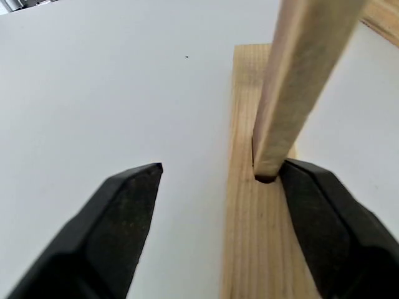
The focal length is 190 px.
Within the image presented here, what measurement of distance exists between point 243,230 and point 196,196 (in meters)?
0.035

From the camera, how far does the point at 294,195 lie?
83mm

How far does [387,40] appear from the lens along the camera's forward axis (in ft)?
0.620

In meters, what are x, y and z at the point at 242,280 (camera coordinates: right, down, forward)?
(0.012, 0.047, 0.074)

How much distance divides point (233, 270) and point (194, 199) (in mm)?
42

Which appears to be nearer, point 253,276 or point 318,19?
point 318,19

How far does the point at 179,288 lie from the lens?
0.280 ft

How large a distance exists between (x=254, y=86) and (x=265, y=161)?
0.073 m

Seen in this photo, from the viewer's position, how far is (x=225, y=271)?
78 millimetres

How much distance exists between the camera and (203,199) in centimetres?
10.7

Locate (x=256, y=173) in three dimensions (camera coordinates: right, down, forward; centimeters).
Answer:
(2.3, 0.7, 9.2)

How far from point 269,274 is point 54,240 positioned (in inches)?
2.88

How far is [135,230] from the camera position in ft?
0.228

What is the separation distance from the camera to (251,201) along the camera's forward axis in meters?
0.088

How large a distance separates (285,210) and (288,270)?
24 millimetres

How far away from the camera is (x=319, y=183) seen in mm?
66

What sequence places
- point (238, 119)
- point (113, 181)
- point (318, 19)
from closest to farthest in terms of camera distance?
point (318, 19), point (113, 181), point (238, 119)

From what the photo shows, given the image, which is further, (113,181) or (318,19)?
(113,181)

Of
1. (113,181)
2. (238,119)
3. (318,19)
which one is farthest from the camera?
(238,119)

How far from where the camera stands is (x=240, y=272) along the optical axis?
0.075 metres

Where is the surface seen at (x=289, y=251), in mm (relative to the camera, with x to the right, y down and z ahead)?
(32, 38, 78)

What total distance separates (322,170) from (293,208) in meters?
0.022
